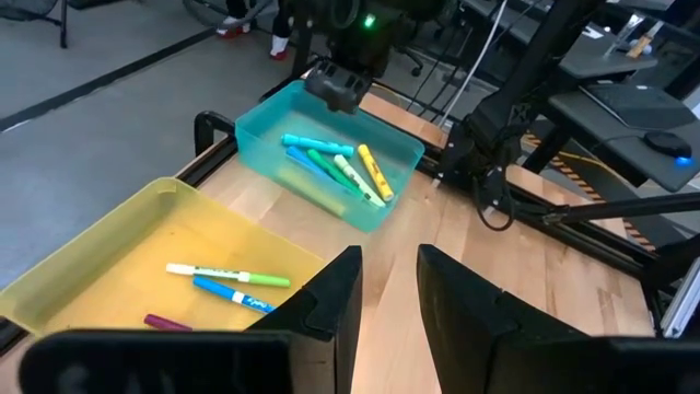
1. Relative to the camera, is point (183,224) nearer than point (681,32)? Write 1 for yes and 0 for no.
1
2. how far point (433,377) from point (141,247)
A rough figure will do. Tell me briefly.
About 0.37 metres apart.
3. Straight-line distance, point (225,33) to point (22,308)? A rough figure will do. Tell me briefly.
Close to 2.37 metres.
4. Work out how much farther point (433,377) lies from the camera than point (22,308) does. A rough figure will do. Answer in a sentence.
Depth difference is 0.11 metres.
